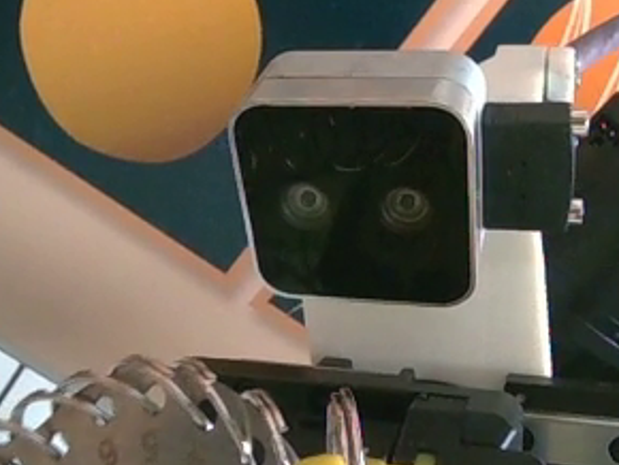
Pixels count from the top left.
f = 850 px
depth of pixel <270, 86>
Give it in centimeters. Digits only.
14.6

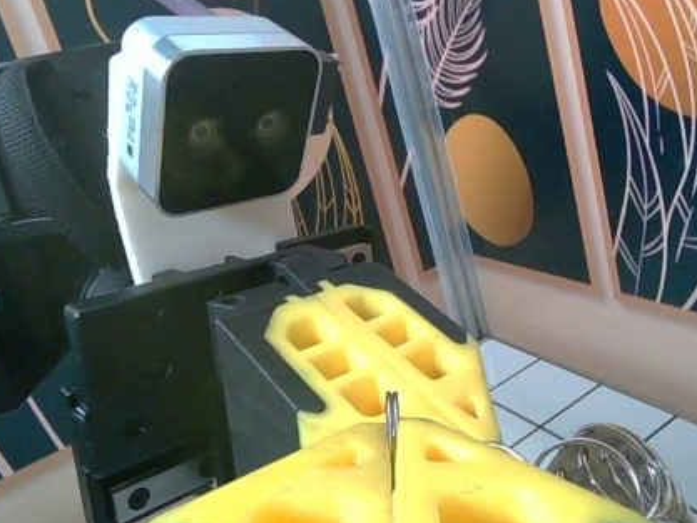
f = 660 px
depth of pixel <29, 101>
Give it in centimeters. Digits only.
20.2

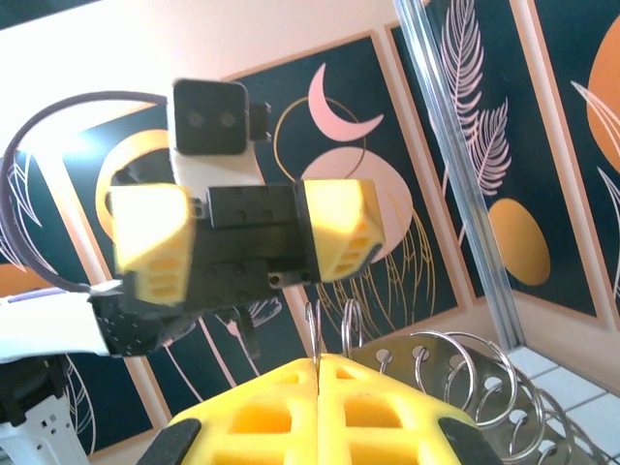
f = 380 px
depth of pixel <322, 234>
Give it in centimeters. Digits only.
19.6

